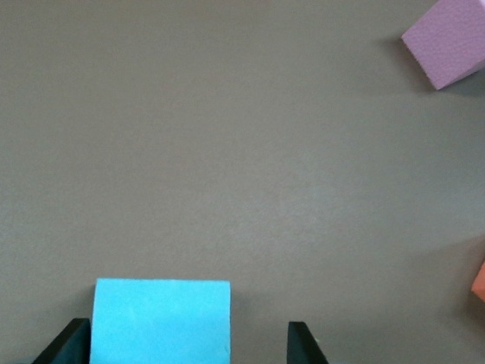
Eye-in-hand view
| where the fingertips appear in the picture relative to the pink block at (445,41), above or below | below |
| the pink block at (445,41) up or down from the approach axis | up |
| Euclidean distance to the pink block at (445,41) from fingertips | 11.9 inches |
